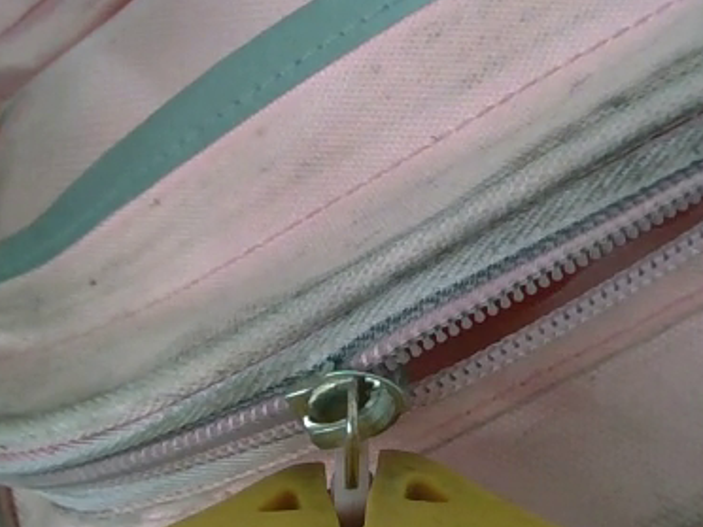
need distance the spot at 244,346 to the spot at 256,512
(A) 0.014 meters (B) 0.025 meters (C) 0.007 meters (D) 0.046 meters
(B)
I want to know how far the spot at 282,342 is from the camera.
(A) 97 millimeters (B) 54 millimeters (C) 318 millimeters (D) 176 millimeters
(A)
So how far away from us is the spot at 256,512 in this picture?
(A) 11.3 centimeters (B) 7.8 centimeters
(B)
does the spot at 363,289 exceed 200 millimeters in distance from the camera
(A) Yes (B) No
(B)
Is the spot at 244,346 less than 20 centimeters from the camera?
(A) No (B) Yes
(B)
